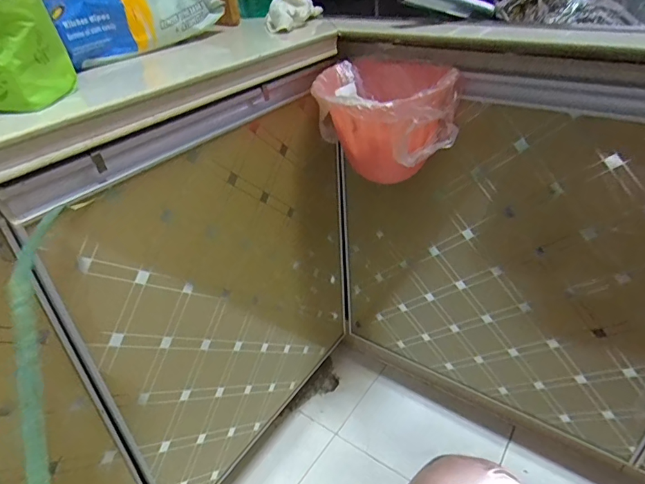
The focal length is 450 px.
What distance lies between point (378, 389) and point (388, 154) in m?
0.638

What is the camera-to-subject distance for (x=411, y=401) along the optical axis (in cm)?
99.1

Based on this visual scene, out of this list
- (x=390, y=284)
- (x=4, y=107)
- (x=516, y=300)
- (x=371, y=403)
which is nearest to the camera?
(x=4, y=107)

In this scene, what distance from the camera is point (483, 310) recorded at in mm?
763

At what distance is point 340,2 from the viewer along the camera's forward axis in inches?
35.56

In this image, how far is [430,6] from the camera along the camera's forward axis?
1.921 feet

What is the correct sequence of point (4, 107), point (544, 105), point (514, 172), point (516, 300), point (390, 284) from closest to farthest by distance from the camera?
point (4, 107) < point (544, 105) < point (514, 172) < point (516, 300) < point (390, 284)

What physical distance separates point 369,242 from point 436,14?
40.0cm

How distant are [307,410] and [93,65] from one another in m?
0.779

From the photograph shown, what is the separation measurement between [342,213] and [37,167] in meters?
0.549

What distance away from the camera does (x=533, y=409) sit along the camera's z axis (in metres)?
0.804

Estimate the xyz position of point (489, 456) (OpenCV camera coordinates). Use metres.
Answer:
(0.336, 0.431, 0.898)

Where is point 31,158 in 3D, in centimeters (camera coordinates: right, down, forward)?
(-23.3, -6.7, 35.6)

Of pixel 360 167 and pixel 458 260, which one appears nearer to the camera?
pixel 360 167

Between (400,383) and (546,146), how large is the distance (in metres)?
0.656

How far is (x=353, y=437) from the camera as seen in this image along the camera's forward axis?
3.061 ft

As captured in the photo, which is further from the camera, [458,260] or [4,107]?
[458,260]

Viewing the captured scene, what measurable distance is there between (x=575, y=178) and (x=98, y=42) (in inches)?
23.71

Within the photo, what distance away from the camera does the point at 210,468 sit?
735mm

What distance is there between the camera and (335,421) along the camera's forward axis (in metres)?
0.961

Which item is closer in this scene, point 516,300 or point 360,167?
point 360,167

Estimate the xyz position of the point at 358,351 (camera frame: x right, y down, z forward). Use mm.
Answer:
(91, 272, 1111)

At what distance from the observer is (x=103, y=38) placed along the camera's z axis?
1.680ft
